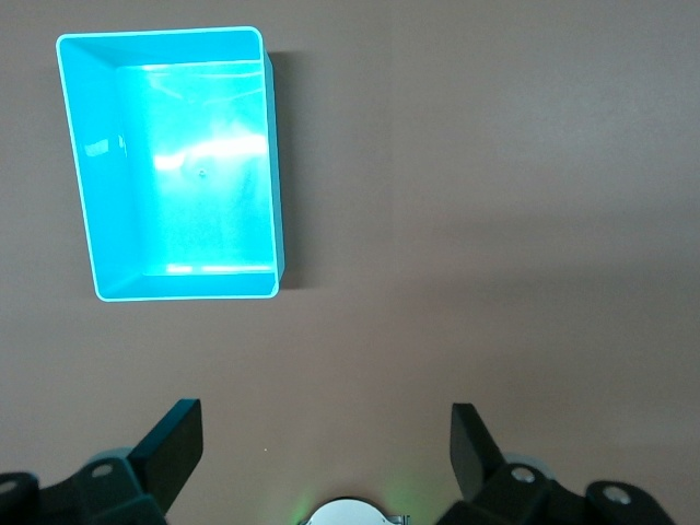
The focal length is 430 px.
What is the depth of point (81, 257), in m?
0.641
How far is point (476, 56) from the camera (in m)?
0.574
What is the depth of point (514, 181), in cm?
60.8
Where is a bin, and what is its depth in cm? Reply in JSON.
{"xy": [275, 165], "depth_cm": 57.6}
